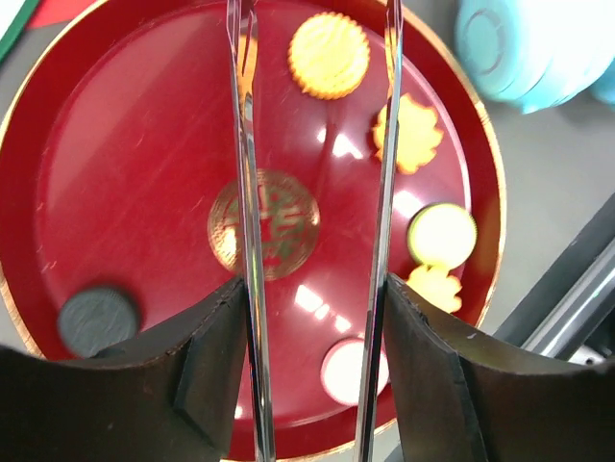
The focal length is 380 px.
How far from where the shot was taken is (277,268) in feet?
0.803

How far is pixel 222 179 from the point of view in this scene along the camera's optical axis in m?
0.236

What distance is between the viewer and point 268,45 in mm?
230

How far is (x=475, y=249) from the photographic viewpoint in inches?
9.91

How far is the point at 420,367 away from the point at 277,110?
0.611 ft

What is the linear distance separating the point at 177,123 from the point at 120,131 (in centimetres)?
3.4

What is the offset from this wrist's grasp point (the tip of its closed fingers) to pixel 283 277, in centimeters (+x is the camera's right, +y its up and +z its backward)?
(-2.0, -1.1, -9.7)

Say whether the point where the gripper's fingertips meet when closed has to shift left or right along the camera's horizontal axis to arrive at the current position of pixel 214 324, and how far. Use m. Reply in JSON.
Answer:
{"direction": "left", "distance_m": 0.026}

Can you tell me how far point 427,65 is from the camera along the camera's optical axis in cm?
23.1

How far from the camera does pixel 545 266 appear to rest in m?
0.270

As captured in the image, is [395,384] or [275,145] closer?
[395,384]

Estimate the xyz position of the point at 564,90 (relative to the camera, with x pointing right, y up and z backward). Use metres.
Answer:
(0.135, 0.075, -0.199)

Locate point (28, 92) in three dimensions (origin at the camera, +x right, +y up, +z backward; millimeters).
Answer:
(-153, 74, -199)

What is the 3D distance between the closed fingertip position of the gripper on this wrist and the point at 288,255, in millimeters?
97

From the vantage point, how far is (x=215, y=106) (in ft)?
0.756

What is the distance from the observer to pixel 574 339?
275 mm

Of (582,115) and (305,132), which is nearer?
(305,132)

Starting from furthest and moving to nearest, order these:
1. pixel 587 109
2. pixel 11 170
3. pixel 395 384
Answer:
1. pixel 587 109
2. pixel 11 170
3. pixel 395 384

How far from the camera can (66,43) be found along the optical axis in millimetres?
200

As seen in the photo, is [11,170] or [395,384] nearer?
[395,384]

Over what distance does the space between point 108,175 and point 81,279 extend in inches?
2.65

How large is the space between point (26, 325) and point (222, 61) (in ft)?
0.633

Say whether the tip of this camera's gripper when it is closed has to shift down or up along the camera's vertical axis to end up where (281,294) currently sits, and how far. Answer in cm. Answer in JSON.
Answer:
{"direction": "down", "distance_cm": 2.2}

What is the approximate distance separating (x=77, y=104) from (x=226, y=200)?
0.104m

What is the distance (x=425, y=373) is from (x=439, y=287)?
0.164 m

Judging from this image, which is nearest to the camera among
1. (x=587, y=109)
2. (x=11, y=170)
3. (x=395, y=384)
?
(x=395, y=384)

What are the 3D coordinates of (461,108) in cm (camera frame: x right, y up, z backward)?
(9.3, 7.7, -23.2)
